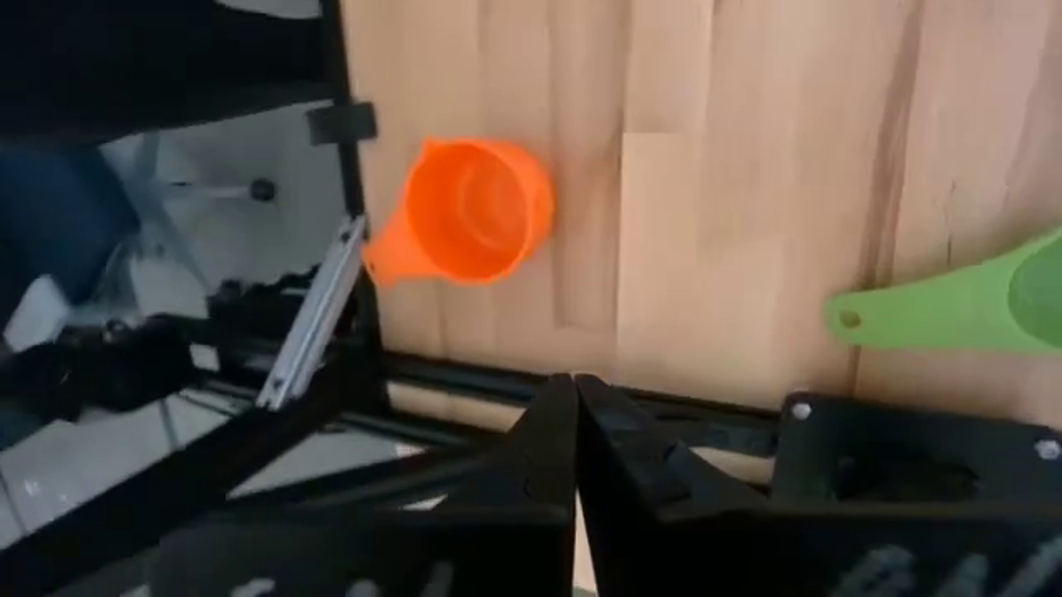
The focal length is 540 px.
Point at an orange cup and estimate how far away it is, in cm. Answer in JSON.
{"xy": [470, 223], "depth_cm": 35.5}
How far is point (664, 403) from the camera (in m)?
0.345
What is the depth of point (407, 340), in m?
0.427
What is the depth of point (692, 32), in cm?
28.1
